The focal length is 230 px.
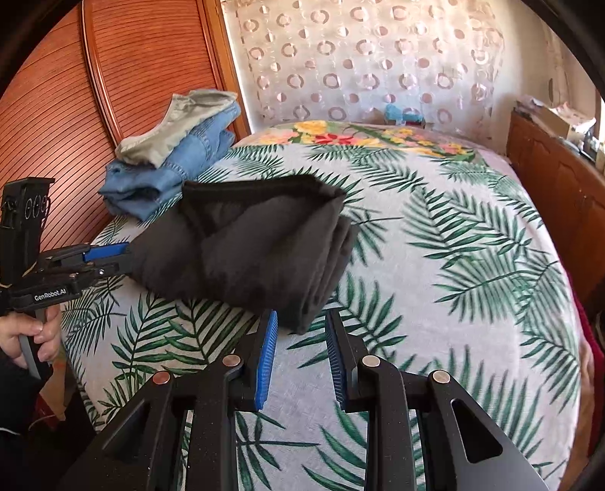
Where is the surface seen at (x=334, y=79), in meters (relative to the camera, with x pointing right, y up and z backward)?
(0.265, 1.401, -1.668)

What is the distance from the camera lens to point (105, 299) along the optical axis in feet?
0.675

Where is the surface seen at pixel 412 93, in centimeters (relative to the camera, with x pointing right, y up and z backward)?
(88.4, 124.3, -151.8)

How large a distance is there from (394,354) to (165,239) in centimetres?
23.8

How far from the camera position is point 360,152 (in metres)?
0.350

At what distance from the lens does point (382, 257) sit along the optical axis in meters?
0.195

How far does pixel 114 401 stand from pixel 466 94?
229.1 cm

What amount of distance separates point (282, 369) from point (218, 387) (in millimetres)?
87

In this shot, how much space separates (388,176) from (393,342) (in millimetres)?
217

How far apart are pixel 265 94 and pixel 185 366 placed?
2386 millimetres

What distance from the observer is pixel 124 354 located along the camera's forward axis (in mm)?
156

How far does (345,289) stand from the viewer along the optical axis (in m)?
0.179

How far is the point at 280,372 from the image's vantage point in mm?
139

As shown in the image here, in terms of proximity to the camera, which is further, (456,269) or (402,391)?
(456,269)

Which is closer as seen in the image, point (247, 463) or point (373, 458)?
point (373, 458)

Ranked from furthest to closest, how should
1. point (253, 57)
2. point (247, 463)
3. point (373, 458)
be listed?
point (253, 57), point (247, 463), point (373, 458)

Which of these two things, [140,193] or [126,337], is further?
[140,193]

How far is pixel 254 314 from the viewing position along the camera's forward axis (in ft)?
0.572

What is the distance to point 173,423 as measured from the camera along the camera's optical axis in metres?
0.052

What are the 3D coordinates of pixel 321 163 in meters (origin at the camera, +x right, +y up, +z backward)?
(0.028, 0.118, -0.334)

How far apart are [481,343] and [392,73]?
2.067 meters

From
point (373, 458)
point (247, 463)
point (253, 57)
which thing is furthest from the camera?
point (253, 57)

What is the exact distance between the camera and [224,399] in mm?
58
